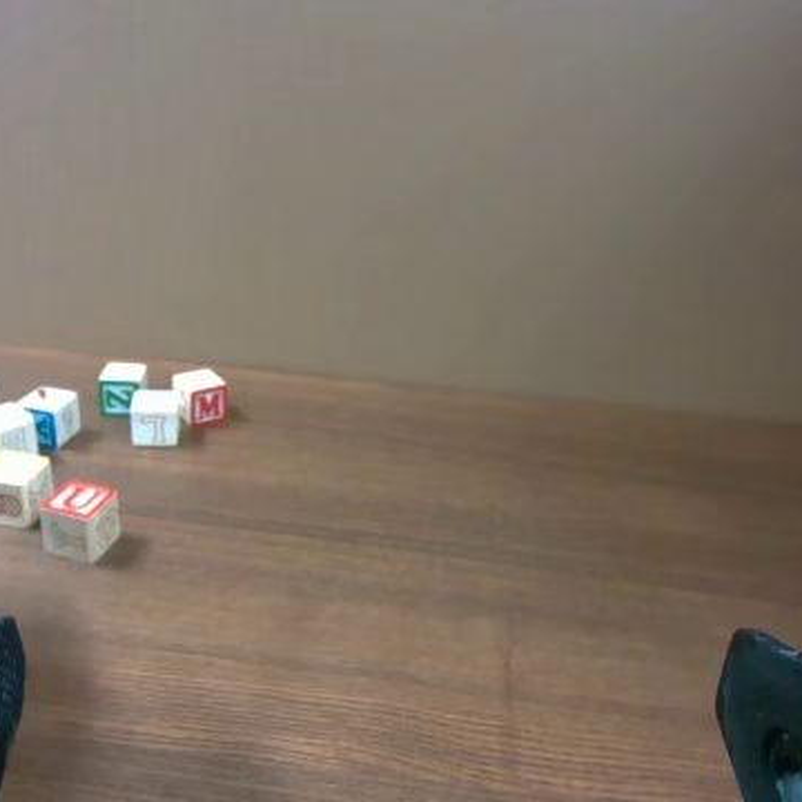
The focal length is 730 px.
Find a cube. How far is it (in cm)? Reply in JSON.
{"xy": [79, 509], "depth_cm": 38.2}
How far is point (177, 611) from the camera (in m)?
0.361
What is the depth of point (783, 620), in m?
0.396
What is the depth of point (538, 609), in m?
0.387
